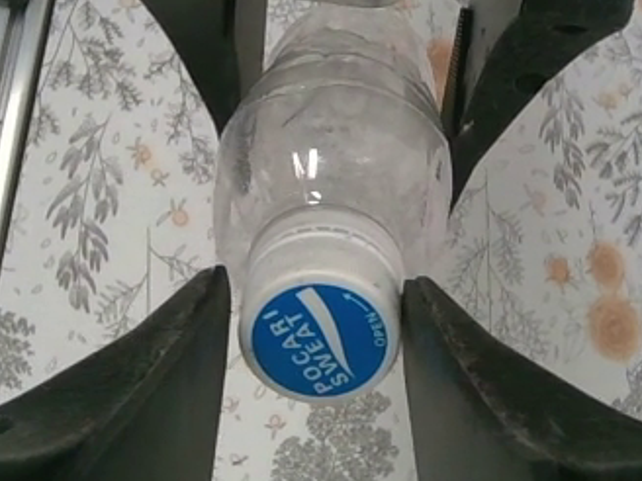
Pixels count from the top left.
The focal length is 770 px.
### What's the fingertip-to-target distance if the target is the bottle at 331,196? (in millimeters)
24

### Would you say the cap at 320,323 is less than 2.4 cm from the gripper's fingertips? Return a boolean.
true

